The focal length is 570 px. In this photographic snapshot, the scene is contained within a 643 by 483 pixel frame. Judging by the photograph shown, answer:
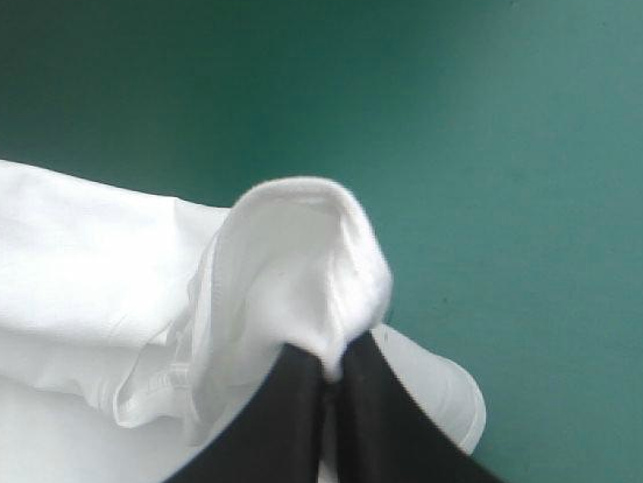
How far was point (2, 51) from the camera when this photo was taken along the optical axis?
0.517m

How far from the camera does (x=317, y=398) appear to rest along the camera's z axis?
9.4 cm

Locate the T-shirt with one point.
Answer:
[291,267]

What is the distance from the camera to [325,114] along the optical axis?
440mm

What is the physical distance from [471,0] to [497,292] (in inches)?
9.25

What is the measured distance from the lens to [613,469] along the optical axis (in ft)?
1.085

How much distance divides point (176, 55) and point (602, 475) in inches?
16.89

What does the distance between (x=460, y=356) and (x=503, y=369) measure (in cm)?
2.6

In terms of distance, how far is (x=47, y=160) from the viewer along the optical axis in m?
0.472

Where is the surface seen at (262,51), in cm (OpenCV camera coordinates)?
(-4.8, -15.6, 46.8)

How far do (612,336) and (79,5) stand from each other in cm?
50.8

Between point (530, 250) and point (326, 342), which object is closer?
point (326, 342)

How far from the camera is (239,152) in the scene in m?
0.442

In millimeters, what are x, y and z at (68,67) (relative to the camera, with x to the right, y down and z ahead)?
(-220, -152, 499)

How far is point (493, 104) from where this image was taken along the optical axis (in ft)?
1.373

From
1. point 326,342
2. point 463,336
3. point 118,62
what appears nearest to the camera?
point 326,342

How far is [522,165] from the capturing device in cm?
39.9

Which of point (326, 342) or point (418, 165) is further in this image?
point (418, 165)
